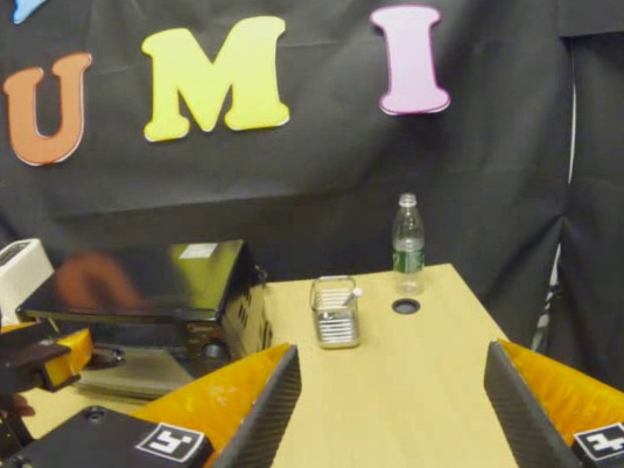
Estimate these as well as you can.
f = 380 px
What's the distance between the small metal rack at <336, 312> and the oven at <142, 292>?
~302 millimeters
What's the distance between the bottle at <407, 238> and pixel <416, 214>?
~56 millimeters
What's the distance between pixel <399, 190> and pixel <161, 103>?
~634 millimeters
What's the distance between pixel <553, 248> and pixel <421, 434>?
~832 millimeters
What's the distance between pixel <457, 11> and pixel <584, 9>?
~350 millimeters
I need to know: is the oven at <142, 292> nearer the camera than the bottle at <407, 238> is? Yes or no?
yes
